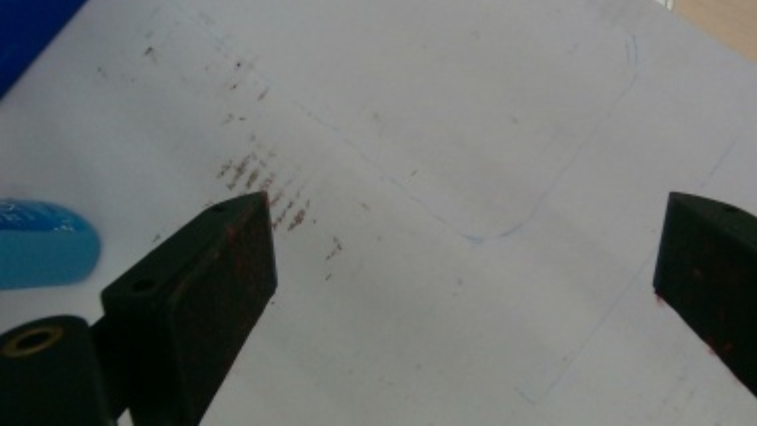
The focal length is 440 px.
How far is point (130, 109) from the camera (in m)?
0.36
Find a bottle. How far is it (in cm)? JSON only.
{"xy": [48, 239], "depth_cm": 31.0}
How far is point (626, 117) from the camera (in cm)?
31.3
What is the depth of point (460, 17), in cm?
34.0
